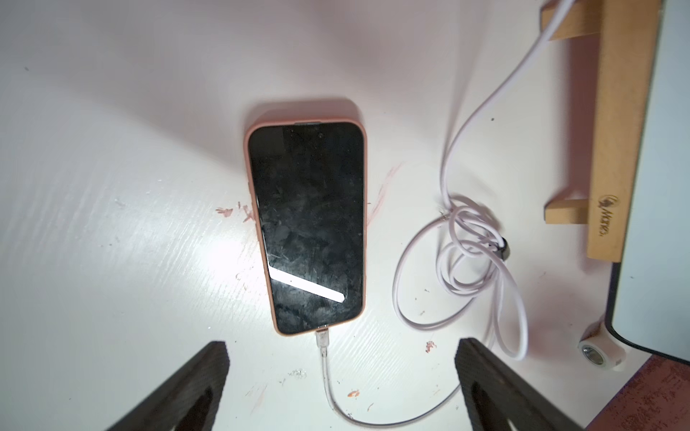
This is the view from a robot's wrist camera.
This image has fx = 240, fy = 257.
Prompt: The wooden stand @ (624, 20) - right of the hand or not? (Y/N)
Response: Y

Prompt: What distance along the pointing axis separates the jaws from the wooden stand?
Response: 10 cm

Prompt: In the wrist cam view, is the wooden stand up or down from where the gripper points, and by how much?
Response: up by 12 cm

